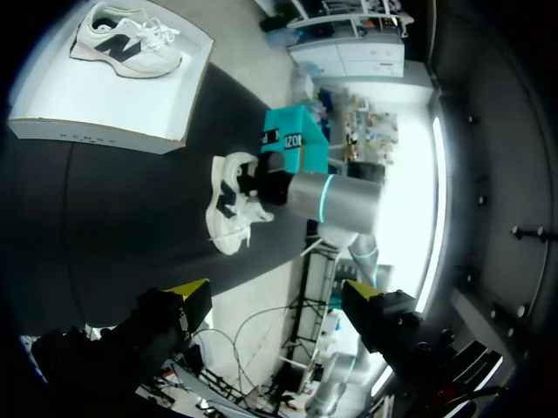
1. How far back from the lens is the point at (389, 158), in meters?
About 2.779 meters
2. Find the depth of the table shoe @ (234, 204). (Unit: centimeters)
About 44.9 centimeters
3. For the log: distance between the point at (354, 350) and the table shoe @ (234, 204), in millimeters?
About 4056 millimeters
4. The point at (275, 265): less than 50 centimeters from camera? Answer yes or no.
No
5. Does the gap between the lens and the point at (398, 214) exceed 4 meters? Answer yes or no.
No
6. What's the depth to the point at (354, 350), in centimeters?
About 278.7 centimeters
